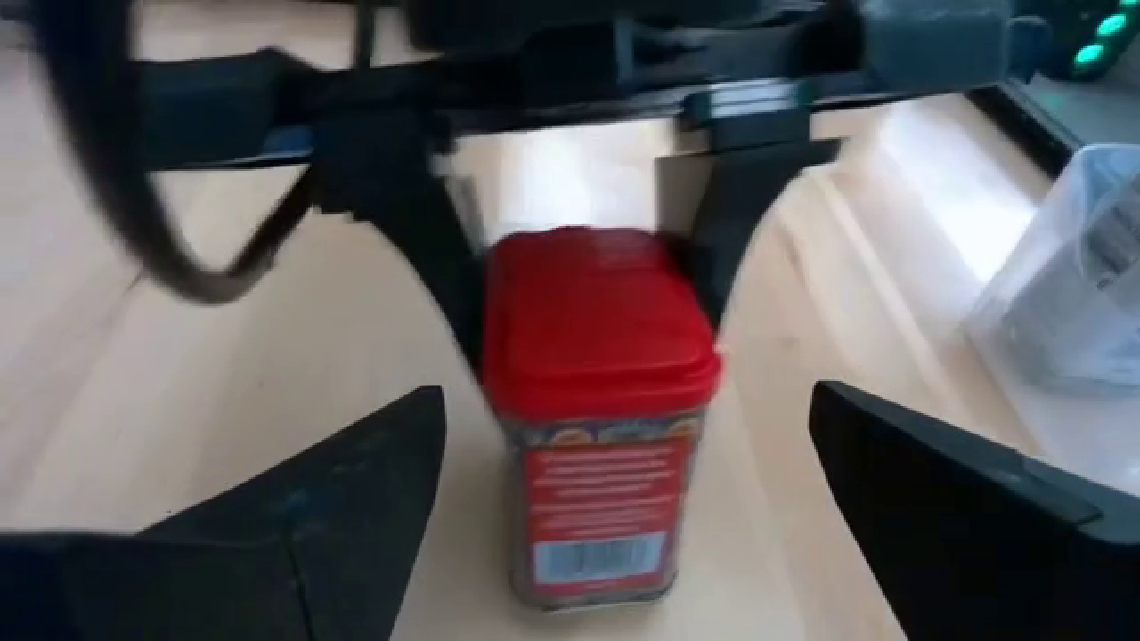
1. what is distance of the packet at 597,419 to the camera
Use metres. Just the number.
0.114
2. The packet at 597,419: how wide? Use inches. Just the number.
1.6
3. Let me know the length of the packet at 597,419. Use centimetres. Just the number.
10.2
